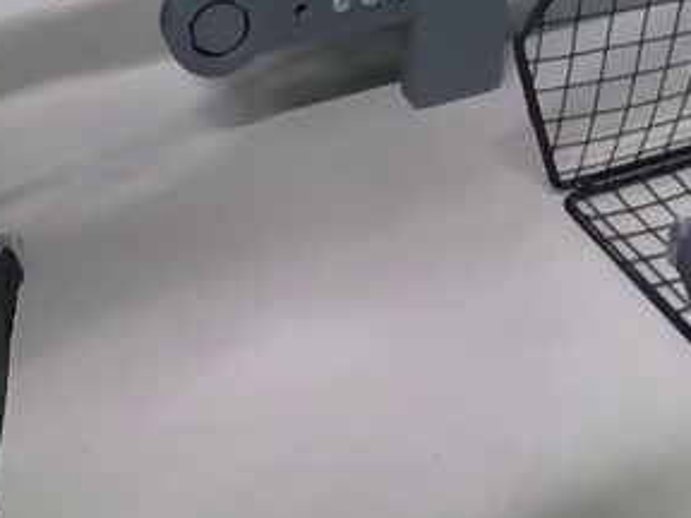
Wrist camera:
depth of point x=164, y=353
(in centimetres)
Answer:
29.4
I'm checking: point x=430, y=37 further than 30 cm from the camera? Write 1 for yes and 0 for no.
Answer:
1
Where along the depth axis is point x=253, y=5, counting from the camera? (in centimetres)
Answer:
32.5
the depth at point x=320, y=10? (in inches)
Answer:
13.4
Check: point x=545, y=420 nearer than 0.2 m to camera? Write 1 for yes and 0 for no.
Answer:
0
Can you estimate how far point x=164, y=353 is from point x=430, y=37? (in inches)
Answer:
6.6
